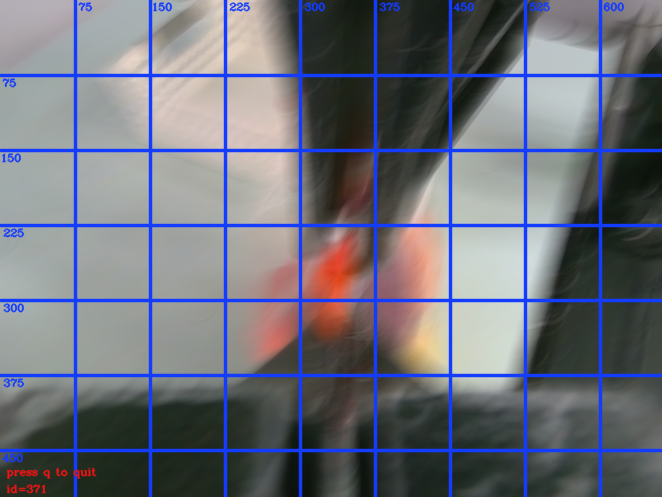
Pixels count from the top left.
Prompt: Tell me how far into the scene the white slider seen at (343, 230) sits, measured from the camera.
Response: About 11.7 cm from the camera.

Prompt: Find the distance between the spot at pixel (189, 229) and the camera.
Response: 45.3 cm.

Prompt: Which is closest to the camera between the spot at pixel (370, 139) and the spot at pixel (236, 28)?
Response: That's the spot at pixel (370, 139).

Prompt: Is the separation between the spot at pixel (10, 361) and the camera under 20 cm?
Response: No.

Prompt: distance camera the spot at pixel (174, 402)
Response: 3.5 cm from the camera.

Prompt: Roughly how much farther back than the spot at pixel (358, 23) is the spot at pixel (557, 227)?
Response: 33.7 cm behind.

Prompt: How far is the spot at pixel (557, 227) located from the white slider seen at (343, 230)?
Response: Roughly 37.5 cm.

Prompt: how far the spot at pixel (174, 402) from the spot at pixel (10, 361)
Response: I get 43.1 cm.

